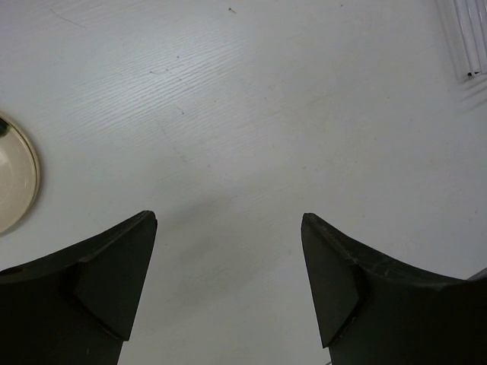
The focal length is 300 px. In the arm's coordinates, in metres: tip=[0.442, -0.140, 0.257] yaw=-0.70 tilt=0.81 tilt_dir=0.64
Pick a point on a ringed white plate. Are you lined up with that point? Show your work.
Ringed white plate: at (19, 163)
Where the gripper would land if lowered straight down: (191, 180)
Offset right in the image ≈ -0.195 m
Offset up in the image ≈ 0.024 m
Image right, in the arm's axes = (cos(yaw), sin(yaw)) = (cos(-0.70), sin(-0.70)) = (0.765, -0.644)
Image up, in the arm's axes = (-sin(yaw), cos(yaw)) = (0.644, 0.765)
Move = offset right · image right + offset up · image up = -0.195 · (0.765, -0.644) + 0.024 · (0.644, 0.765) = (-0.134, 0.144) m
New position = tip + move = (0.442, -0.140) + (-0.134, 0.144) = (0.308, 0.004) m
Distance to move = √((-0.134)² + 0.144²) = 0.197 m
Lined up (within 0.02 m)? 0.197 ≥ 0.02, so no
